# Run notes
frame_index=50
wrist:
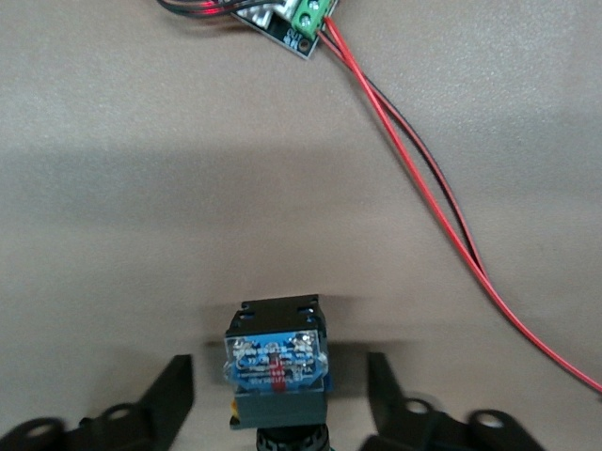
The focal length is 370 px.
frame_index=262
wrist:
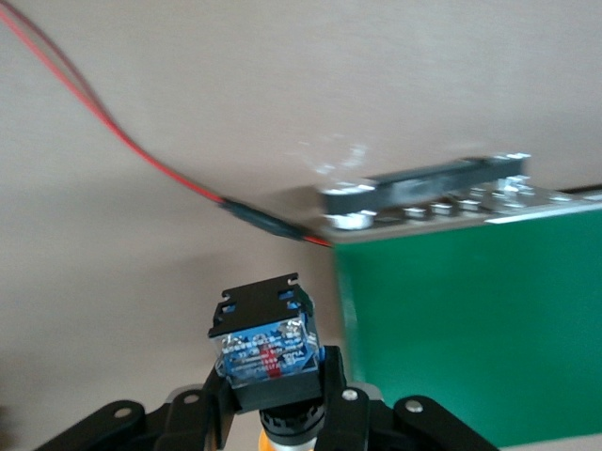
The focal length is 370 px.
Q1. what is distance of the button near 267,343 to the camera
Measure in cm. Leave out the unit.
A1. 12.2

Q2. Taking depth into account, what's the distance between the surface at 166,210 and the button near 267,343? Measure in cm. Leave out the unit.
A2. 15.0

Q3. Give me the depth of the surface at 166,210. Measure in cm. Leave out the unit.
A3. 23.9

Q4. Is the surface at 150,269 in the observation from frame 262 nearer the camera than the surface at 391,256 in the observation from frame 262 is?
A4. no

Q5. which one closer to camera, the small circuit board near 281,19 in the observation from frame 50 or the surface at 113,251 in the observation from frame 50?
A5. small circuit board near 281,19 in the observation from frame 50

